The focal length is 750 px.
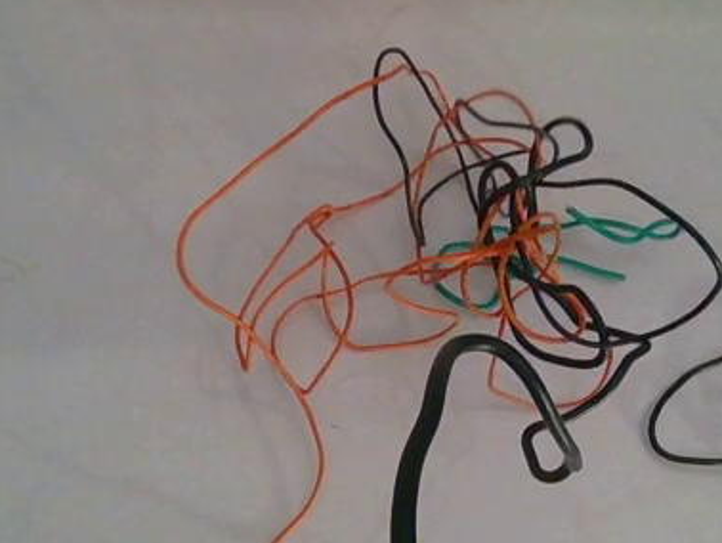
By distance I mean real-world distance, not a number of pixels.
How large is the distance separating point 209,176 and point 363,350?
0.300 ft

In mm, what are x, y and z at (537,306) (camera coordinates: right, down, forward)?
(71, 14, 299)

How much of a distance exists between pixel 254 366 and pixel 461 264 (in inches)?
3.47

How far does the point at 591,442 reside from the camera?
281 millimetres

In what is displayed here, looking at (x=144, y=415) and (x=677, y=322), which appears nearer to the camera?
(x=144, y=415)

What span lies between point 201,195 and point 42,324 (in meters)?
0.074

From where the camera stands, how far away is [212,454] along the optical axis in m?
0.257

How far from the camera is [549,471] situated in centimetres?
27.1

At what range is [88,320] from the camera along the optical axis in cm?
26.8

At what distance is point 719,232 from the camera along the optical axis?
329 millimetres

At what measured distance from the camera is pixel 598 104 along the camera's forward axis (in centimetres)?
34.6

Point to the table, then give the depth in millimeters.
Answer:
[12,238], 276 millimeters

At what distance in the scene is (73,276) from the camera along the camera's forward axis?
10.78 inches

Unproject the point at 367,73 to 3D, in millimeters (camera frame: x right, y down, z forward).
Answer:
(3, -85, 331)

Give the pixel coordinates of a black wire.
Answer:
[423,448]

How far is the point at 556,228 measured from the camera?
0.967ft

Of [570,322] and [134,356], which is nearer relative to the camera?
[134,356]

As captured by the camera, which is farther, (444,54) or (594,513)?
(444,54)

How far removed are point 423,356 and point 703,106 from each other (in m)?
0.194
